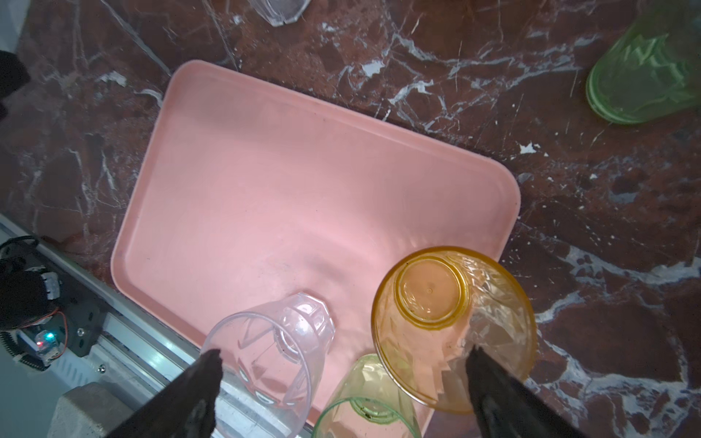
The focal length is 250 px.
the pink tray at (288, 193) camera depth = 10 inches
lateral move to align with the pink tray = Left 2 inches
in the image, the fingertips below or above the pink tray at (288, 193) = Below
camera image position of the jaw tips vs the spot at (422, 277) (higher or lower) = Lower
